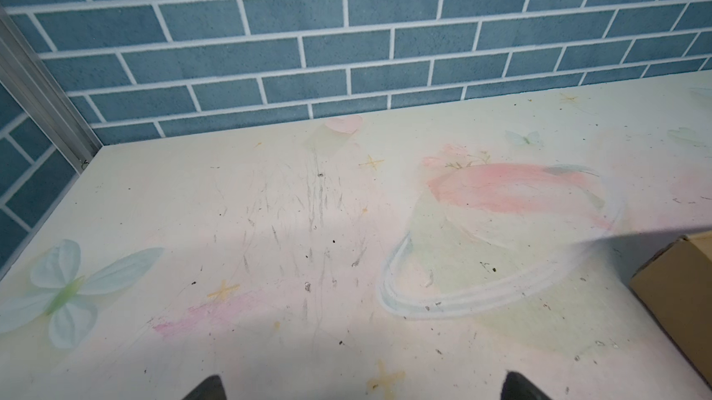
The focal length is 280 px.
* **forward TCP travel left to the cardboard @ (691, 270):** 7.8 cm
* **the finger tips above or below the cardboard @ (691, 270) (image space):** below
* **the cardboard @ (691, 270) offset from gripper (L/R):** right: 20.3 cm
